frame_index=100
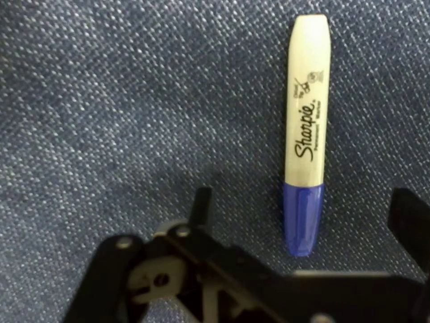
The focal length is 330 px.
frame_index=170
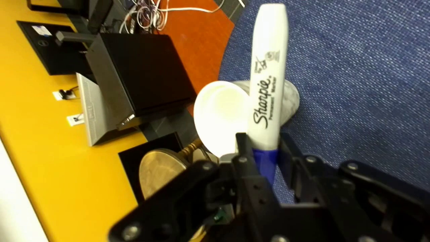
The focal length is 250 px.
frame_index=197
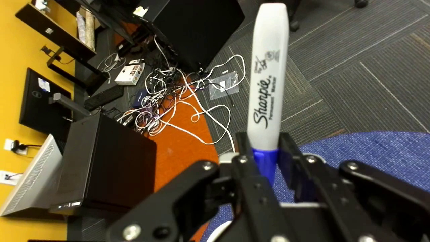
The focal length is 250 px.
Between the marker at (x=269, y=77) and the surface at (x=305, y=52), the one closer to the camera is the marker at (x=269, y=77).
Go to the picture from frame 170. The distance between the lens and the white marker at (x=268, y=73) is 0.15 metres.
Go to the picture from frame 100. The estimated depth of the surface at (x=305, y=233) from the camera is 0.19 metres.
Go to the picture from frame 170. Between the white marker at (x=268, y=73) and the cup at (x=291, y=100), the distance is 0.21 metres.
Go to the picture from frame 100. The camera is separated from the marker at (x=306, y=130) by 0.17 metres.
